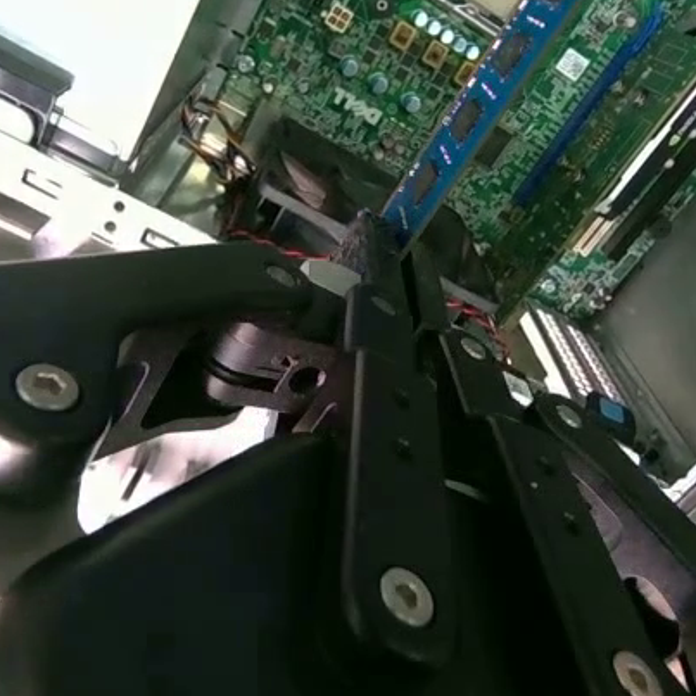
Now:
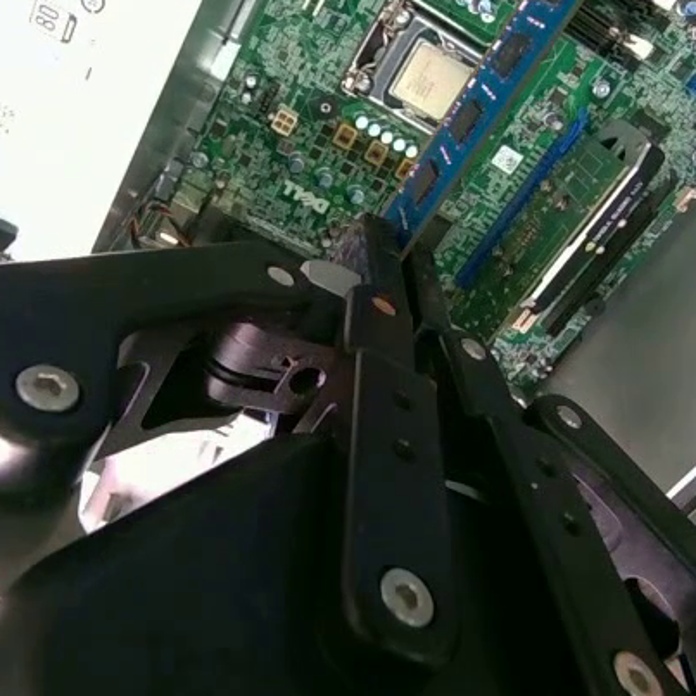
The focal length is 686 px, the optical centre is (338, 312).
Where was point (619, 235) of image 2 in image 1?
[689, 148]
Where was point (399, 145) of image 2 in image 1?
[460, 46]
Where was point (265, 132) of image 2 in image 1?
[316, 32]
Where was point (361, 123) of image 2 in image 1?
[420, 21]
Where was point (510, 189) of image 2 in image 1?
[574, 98]
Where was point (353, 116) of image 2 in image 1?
[411, 15]
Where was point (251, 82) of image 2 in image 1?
out of view
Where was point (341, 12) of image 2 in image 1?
out of view
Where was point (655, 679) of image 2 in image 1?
on the gripper
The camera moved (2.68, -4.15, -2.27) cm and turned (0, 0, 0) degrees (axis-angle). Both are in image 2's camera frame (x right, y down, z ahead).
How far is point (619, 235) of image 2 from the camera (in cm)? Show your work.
Match in image 1: (689, 148)
Lens distortion: small
Without the rotation = (689, 148) rotated by (0, 0, 0) degrees = (689, 148)
Shift in y = 148 - 235 = -87 px
Pixels from centre = 148 - 312 = -164 px
Depth = (focal length · move down - pixels from centre · move ahead) / shift = (686 · (-4.15) - (-164) · (-2.27)) / (-87) = (-2846.9 - 372.28) / (-87) = -3219.18 / (-87) = 37.0 cm
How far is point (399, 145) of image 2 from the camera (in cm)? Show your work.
Match in image 1: (460, 46)
Lens distortion: small
Without the rotation = (460, 46) rotated by (0, 0, 0) degrees = (460, 46)
Shift in y = 46 - 145 = -99 px
Pixels from centre = 46 - 312 = -266 px
Depth = (focal length · move down - pixels from centre · move ahead) / shift = (686 · (-4.15) - (-266) · (-2.27)) / (-99) = (-2846.9 - 603.82) / (-99) = -3450.72 / (-99) = 34.9 cm
